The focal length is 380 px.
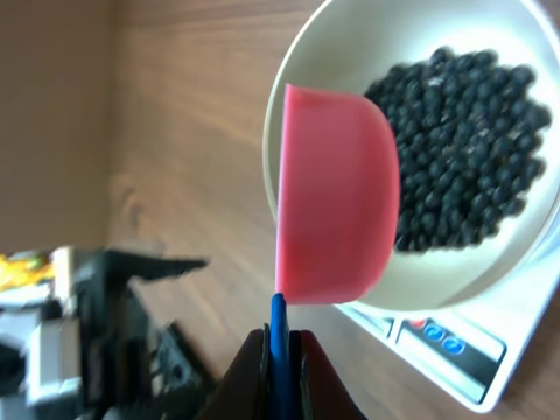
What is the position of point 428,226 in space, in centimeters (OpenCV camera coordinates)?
(8.7, 1.0, 21.9)

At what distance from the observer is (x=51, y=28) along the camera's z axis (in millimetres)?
710

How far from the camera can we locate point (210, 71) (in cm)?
48.7

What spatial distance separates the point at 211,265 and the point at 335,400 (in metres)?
0.489

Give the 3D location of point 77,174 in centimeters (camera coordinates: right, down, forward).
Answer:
(-45.2, -8.0, 84.7)

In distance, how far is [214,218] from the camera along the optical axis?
51.6 centimetres

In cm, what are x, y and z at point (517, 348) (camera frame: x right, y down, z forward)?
(13.8, 8.0, 21.5)

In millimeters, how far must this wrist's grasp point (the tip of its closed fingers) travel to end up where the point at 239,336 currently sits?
424

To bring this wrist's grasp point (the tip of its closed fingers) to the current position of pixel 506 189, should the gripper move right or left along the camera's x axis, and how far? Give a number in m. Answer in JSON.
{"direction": "right", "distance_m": 0.117}

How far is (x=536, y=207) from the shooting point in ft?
0.591

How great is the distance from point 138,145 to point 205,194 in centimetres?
26.8

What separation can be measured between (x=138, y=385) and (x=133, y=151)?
523mm

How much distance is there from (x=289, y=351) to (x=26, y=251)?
3.150ft

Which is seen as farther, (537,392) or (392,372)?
(392,372)

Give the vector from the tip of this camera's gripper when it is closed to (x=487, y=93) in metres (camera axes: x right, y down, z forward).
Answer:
(0.107, -0.095, 0.099)

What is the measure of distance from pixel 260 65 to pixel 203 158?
0.166m

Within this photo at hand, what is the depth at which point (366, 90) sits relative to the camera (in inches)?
9.74

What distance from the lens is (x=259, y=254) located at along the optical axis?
1.455ft

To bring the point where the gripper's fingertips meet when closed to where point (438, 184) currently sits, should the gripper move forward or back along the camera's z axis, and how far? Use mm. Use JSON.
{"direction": "forward", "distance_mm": 120}

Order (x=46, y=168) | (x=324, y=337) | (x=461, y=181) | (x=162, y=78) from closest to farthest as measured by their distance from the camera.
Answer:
1. (x=461, y=181)
2. (x=324, y=337)
3. (x=162, y=78)
4. (x=46, y=168)

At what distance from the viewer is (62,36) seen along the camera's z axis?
2.376 feet

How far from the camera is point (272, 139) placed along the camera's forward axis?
0.249 m

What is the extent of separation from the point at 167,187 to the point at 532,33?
0.568m

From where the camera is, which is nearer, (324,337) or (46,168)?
(324,337)

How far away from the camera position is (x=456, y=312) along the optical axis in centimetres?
24.1

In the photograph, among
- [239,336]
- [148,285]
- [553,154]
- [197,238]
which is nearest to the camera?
[553,154]

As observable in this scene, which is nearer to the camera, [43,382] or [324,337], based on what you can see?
[43,382]
